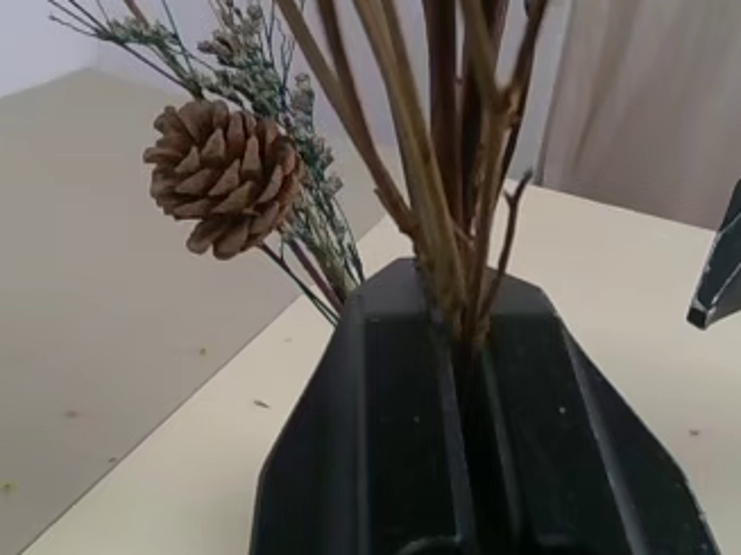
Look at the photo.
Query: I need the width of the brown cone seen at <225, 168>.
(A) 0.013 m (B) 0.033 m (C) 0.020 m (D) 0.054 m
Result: (B) 0.033 m
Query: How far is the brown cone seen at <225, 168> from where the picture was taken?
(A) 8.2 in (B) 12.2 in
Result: (A) 8.2 in
